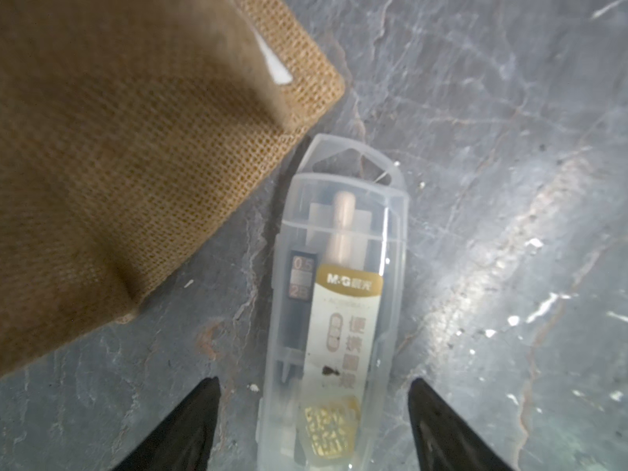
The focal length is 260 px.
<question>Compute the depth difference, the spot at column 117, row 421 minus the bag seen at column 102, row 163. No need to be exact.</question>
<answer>Roughly 59mm farther from the camera.</answer>
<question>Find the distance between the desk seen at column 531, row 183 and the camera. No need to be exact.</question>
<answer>Depth: 91mm.</answer>
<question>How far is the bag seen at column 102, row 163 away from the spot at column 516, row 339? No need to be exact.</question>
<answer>Approximately 149mm.</answer>
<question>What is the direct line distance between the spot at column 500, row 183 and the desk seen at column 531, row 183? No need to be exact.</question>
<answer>That's roughly 10mm.</answer>
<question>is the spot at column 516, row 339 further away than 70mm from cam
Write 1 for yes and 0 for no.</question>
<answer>1</answer>
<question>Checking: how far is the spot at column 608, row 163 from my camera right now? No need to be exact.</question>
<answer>I'd estimate 87mm.</answer>
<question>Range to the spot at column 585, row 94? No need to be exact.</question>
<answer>85mm from the camera.</answer>
